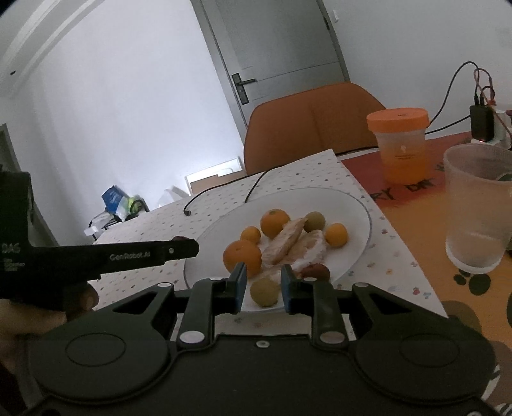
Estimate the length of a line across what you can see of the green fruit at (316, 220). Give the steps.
True size ~ 2.4 cm
Opposite edges: (305, 223), (325, 219)
Size in pixels = sqrt((325 - 305)**2 + (223 - 219)**2) = 20 px
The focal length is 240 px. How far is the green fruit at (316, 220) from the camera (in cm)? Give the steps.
Depth = focal length * true size / size in pixels = 240 * 2.4 / 20 = 28.8 cm
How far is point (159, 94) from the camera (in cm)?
156.4
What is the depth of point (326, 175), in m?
0.453
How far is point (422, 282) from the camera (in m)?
0.173
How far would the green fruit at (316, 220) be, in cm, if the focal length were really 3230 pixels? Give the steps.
Depth = focal length * true size / size in pixels = 3230 * 2.4 / 20 = 387.6 cm
